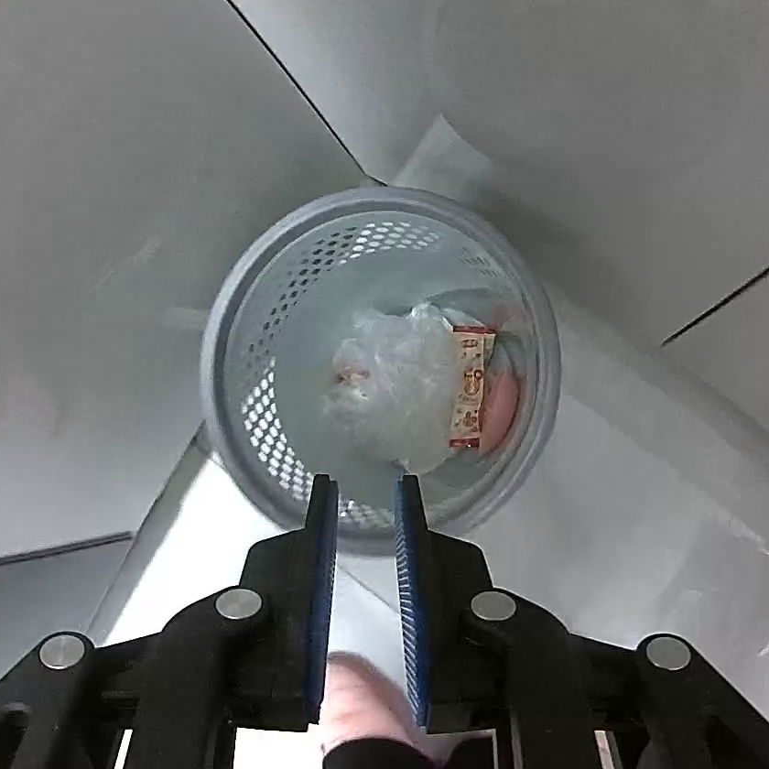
What would you say the width of the plastic bag at 397,377 is (m)? Tell me briefly. -> 0.124 meters, roughly.
Camera distance of the round container at 383,249 (m)? Tell me briefly. -> Depth: 0.476 meters.
